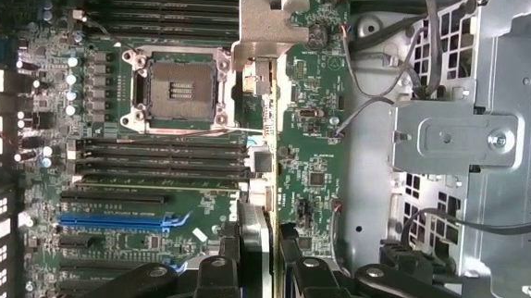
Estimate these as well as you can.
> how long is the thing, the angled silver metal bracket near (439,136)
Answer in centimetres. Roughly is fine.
Approx. 9 cm
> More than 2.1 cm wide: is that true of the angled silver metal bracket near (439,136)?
Yes
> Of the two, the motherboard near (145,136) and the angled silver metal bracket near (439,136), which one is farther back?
The motherboard
